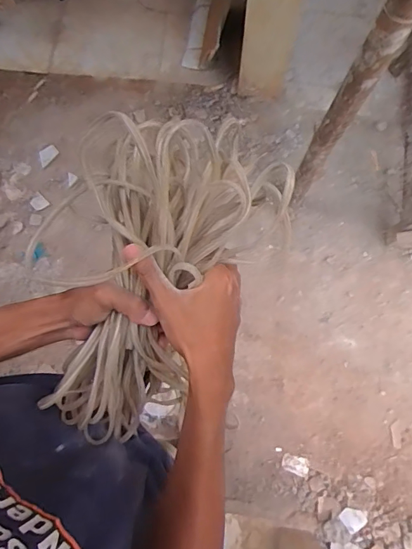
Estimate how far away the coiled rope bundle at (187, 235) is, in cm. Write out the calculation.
Edges: (183, 120), (125, 441)
Actual span ≈ 35.5 cm
Apparent span = √((183 − 125)² + (441 − 120)²) = 326 px
Focal length ≈ 440 px
Distance from the camera = focal length × actual span ÷ apparent span = 440 × 35.5 ÷ 326 = 47.9 cm
